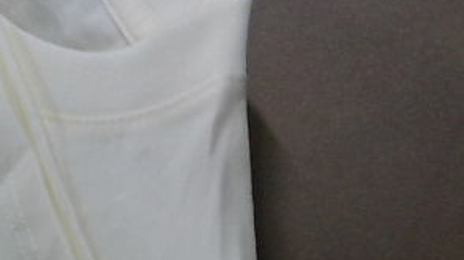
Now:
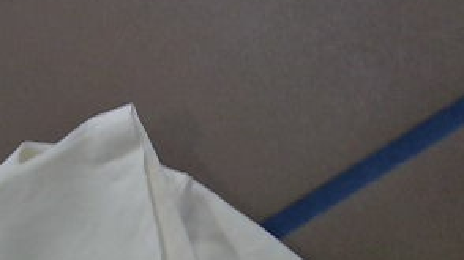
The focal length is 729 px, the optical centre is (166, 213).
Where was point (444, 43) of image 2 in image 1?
out of view
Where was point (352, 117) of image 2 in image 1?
out of view
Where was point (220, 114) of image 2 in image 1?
out of view
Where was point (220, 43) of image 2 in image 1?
out of view
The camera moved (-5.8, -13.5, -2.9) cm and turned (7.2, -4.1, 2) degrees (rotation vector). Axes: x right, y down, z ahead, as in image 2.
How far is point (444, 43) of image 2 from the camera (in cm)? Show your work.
Match in image 1: out of view, so can't triangulate
Estimated depth ≈ 29.6 cm
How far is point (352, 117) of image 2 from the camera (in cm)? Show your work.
Match in image 1: out of view, so can't triangulate
Estimated depth ≈ 30.0 cm
